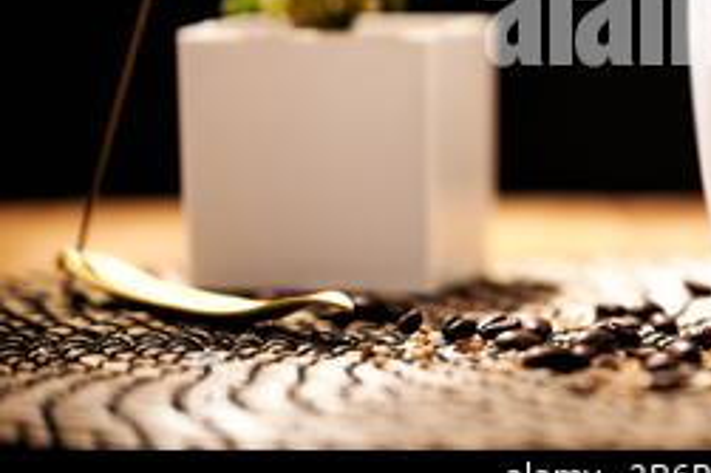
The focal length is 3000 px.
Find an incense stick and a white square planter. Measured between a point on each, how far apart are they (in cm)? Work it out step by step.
Incense stick: pixel (117, 109), depth ≈ 84.7 cm
White square planter: pixel (338, 151), depth ≈ 84.9 cm
Offset in the image plane ≈ 6.3 cm
Depth offset = 84.9 − 84.7 = 0.2 cm
Straight-line distance = √(offset in the image plane² + depth offset²) = √(6.3² + 0.2²) = 6.3 cm
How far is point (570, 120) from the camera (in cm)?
111.2
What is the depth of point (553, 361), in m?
0.739
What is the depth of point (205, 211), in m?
0.855
